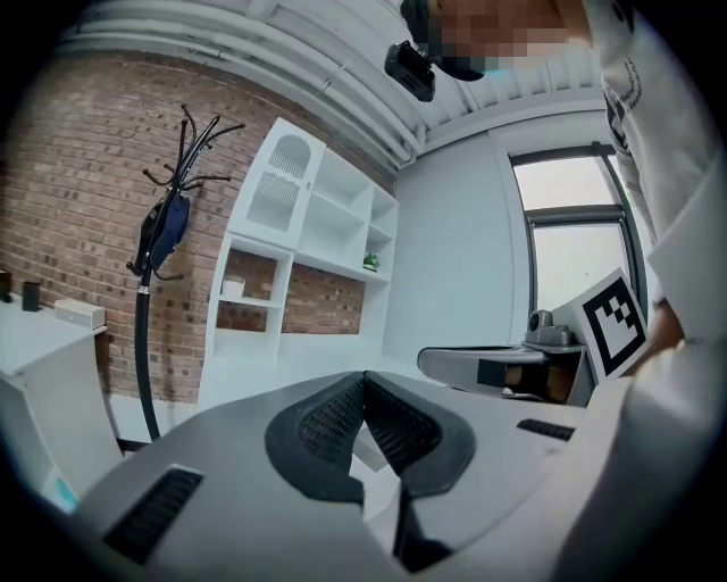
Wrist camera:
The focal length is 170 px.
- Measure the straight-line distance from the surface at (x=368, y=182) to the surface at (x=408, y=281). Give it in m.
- Estimated: 0.856 metres.
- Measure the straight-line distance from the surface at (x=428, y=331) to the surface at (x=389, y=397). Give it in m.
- Estimated: 1.301 metres.
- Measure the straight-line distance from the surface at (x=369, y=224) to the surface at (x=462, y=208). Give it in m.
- Estimated: 0.817 metres.
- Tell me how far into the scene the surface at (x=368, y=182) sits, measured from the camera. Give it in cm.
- About 109.2 centimetres.
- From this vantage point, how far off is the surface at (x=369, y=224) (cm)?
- About 108.1 centimetres from the camera.
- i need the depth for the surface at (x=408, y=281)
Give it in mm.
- About 1468 millimetres from the camera.
